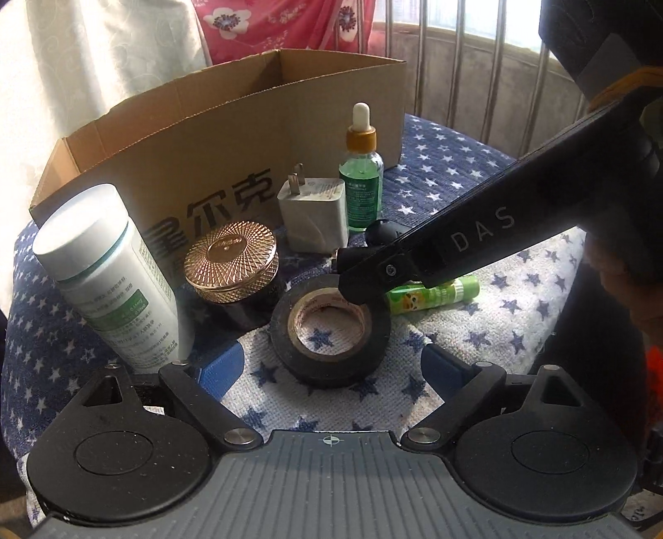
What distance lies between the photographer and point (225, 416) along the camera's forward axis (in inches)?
2.65

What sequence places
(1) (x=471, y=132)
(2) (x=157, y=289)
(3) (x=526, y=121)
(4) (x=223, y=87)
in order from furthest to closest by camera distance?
(1) (x=471, y=132)
(3) (x=526, y=121)
(4) (x=223, y=87)
(2) (x=157, y=289)

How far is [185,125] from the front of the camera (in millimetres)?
143

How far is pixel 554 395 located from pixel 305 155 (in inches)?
8.24

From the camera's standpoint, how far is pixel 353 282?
0.145 m

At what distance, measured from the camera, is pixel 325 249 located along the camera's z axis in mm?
216

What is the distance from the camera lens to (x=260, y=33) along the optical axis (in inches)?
39.56

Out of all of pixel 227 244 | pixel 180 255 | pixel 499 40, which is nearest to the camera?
pixel 227 244

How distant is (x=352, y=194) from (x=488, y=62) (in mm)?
925

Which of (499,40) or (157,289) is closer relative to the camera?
(157,289)

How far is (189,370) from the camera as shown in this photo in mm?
95

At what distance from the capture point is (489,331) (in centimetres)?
16.1

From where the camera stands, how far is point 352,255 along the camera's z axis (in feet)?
0.589

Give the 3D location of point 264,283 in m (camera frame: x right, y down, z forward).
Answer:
(-0.036, 0.006, 0.164)

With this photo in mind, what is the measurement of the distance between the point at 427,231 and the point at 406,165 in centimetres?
22.7

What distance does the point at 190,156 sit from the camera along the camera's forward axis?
0.158 m

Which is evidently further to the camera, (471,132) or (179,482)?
(471,132)

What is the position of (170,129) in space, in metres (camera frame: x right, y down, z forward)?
(-0.088, -0.078, 0.139)

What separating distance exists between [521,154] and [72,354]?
3.732ft

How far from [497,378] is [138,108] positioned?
15.31 inches

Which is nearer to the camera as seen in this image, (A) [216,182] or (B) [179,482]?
(B) [179,482]

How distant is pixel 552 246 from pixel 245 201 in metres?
0.244

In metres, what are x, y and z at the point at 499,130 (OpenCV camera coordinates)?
(0.552, -0.471, 0.843)
